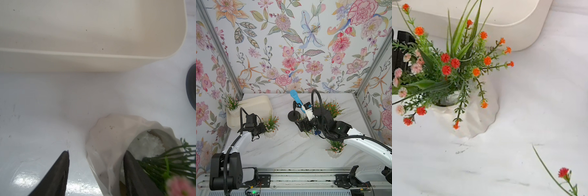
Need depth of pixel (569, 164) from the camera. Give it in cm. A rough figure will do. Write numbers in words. Thirty-six centimetres.
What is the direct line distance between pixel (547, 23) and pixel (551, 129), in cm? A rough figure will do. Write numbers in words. Twenty centimetres.
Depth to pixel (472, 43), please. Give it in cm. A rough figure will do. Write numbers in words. Thirty-one centimetres.
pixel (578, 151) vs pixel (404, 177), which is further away Pixel (404, 177).
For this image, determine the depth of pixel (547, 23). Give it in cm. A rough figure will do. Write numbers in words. Forty-eight centimetres.
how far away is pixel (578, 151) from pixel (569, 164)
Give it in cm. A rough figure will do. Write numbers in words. Two centimetres.
